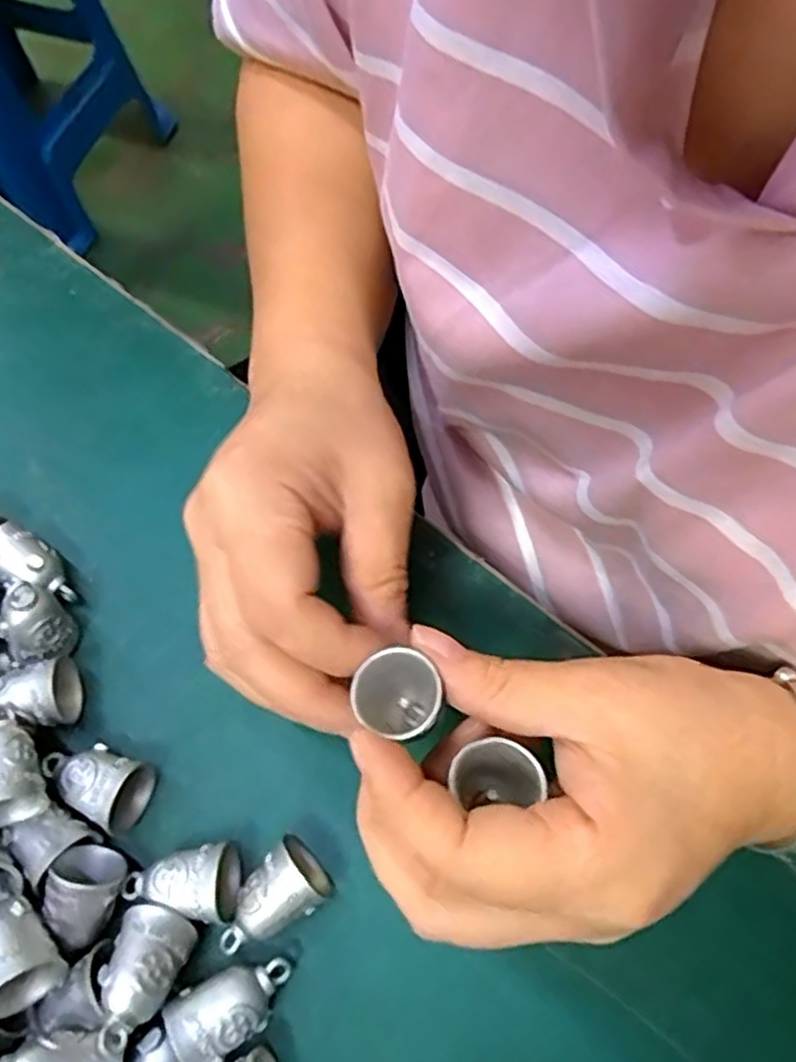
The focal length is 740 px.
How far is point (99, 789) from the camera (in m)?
0.25
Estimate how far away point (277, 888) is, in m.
0.23
